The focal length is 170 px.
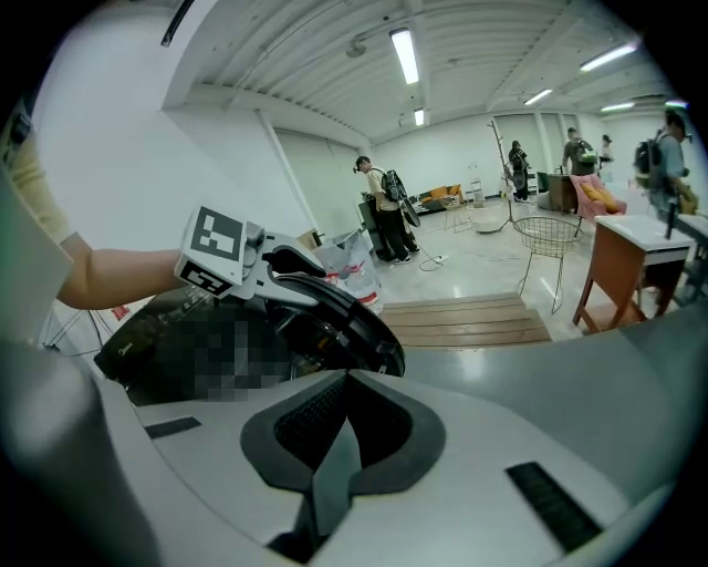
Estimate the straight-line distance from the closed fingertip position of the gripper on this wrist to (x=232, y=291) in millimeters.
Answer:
145

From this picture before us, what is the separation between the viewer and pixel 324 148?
2.65 meters

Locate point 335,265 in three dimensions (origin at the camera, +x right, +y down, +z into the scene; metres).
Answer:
(-0.133, -0.221, 1.620)

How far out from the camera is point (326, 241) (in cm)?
196.5

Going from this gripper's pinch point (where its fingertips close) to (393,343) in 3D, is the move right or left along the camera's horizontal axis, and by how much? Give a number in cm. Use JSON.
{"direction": "right", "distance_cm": 10.1}

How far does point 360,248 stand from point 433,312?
100.3 cm

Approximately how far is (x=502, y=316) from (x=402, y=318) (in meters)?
0.76

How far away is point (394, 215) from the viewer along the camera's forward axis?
2.32 metres

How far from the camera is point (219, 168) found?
1.03m

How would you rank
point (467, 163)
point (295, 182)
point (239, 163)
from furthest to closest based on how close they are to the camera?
point (467, 163) → point (295, 182) → point (239, 163)

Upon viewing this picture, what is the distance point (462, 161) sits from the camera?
345.5 centimetres

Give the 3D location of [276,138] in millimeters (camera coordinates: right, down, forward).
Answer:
(-874, -1777, 1505)

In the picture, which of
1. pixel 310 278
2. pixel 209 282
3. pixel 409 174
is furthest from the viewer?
pixel 409 174

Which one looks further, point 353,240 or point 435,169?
point 435,169

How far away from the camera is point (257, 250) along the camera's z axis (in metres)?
0.20

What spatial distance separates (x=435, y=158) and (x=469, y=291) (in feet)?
15.21

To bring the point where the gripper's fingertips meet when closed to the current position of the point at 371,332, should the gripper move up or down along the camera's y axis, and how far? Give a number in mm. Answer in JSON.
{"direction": "down", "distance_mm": 38}

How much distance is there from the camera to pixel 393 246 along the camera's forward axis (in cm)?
249.7

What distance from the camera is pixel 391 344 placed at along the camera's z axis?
0.34 meters

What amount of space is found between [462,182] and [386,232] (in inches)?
146.61

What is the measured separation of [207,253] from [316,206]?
8.058 feet

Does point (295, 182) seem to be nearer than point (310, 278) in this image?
No

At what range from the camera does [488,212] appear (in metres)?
2.20

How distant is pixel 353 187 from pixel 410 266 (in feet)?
7.71

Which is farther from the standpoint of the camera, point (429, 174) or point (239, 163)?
point (429, 174)

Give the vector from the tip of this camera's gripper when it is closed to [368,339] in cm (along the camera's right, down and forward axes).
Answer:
(4.6, 5.0, 21.9)

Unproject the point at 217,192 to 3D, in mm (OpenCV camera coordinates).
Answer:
(-1079, -784, 1045)
